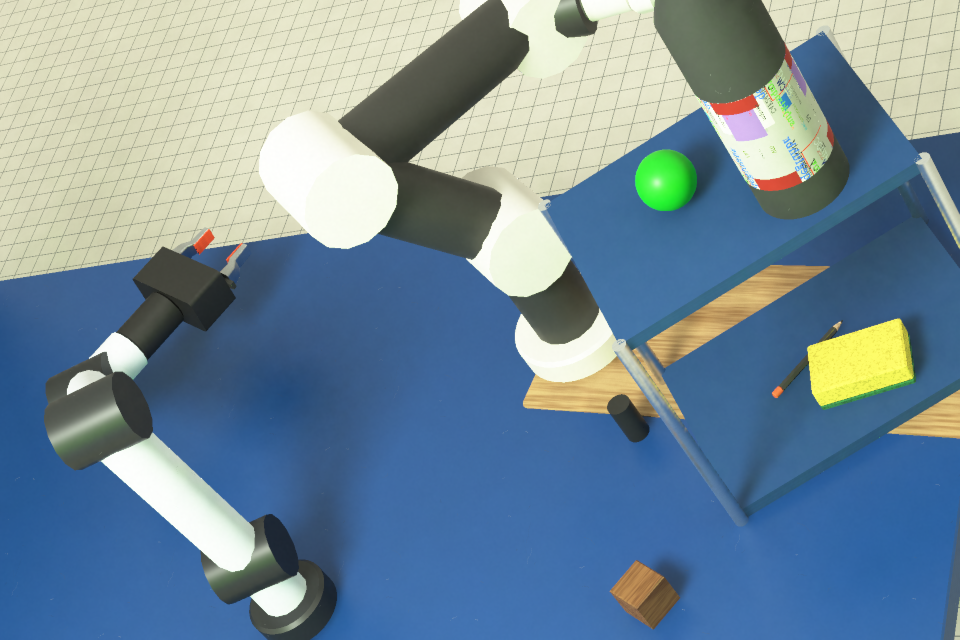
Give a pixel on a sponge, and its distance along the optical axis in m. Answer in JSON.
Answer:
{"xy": [861, 364], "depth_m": 2.190}

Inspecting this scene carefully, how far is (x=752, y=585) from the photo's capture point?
2143 mm

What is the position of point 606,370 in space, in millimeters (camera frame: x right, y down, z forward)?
(135, 54, 2412)

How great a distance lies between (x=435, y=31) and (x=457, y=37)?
6.128 feet

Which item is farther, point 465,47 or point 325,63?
point 325,63

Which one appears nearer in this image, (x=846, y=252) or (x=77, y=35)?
(x=846, y=252)

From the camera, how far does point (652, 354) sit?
2.329m

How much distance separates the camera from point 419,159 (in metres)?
3.955

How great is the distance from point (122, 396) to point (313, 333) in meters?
0.584

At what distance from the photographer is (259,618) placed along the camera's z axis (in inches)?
93.59

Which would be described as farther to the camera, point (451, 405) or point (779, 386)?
point (451, 405)

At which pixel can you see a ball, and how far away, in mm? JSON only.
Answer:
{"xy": [666, 180], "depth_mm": 2044}

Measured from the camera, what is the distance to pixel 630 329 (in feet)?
6.610

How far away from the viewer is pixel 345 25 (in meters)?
4.324

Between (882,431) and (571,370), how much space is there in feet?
1.231

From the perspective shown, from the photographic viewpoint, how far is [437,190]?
224.4 cm

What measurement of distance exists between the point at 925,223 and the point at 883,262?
6.0cm

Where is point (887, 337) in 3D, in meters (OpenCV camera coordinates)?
(0.397, 0.017, 2.195)

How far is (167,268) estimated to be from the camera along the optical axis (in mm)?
2662
